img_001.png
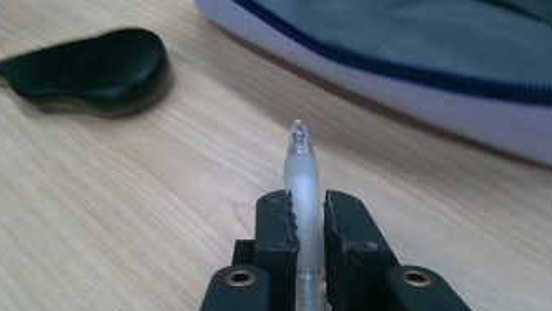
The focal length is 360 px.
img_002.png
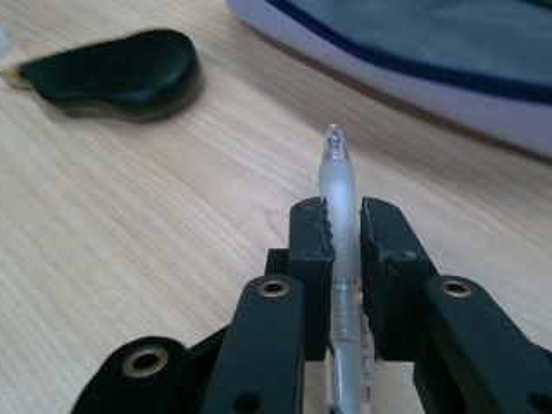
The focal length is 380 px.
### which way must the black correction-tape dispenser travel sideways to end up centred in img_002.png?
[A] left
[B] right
B

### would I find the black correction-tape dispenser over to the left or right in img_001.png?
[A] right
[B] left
B

